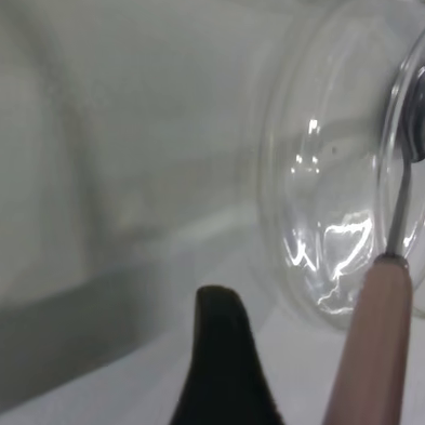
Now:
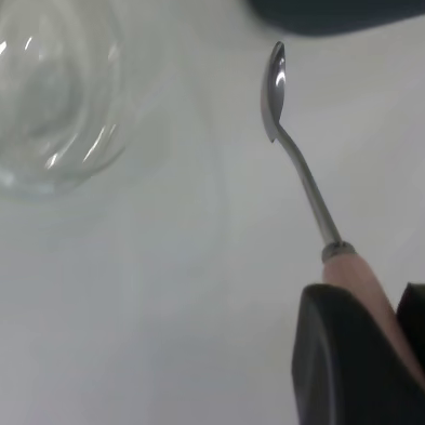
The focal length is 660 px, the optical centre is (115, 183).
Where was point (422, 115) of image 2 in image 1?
out of view
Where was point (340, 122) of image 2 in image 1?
out of view
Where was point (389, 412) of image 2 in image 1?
on the gripper
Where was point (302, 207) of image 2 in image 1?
out of view
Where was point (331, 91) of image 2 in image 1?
out of view
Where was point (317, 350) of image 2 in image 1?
on the gripper
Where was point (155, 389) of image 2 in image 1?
out of view
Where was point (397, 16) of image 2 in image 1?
out of view
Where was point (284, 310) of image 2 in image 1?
out of view
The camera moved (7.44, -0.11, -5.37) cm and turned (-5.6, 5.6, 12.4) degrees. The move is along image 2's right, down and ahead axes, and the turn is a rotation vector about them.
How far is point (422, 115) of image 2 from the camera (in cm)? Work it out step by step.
In image 1: out of view, so can't triangulate
Depth by eye ≈ 56.0 cm
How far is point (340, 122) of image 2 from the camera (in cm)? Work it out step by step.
In image 1: out of view, so can't triangulate
Depth by eye ≈ 43.6 cm
